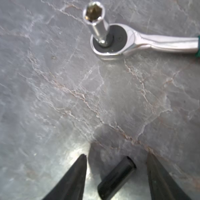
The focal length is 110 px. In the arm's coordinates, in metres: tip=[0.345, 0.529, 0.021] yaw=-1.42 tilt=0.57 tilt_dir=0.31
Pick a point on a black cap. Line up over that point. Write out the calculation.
Black cap: pixel (116, 178)
Spot straight below the gripper: (115, 156)
Gap right in the picture: about 0.001 m
Gap up in the picture: about -0.014 m
Picture right, in the arm's axes = (cos(yaw), sin(yaw)) = (cos(-1.42), sin(-1.42)) = (0.150, -0.989)
Picture up, in the arm's axes = (-sin(yaw), cos(yaw)) = (0.989, 0.150)
Move = gap right * picture right + gap up * picture up = 0.001 * (0.150, -0.989) + (-0.014) * (0.989, 0.150) = (-0.014, -0.003) m
Target = tip + move = (0.345, 0.529) + (-0.014, -0.003) = (0.331, 0.526) m
Length of the move = sqrt((-0.014)^2 + (-0.003)^2) = 0.014 m
Lined up already (within 0.02 m)? 0.014 < 0.02, so yes
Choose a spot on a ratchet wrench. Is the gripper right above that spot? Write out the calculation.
Ratchet wrench: pixel (127, 41)
Spot straight below the gripper: (115, 156)
Gap right in the picture: about 0.011 m
Gap up in the picture: about 0.090 m
Picture right, in the arm's axes = (cos(yaw), sin(yaw)) = (cos(-1.42), sin(-1.42)) = (0.150, -0.989)
Picture up, in the arm's axes = (-sin(yaw), cos(yaw)) = (0.989, 0.150)
Move = gap right * picture right + gap up * picture up = 0.011 * (0.150, -0.989) + 0.090 * (0.989, 0.150) = (0.091, 0.003) m
Target = tip + move = (0.345, 0.529) + (0.091, 0.003) = (0.436, 0.532) m
Length of the move = sqrt(0.091^2 + 0.003^2) = 0.091 m
Lined up (within 0.02 m)? 0.091 >= 0.02, so no
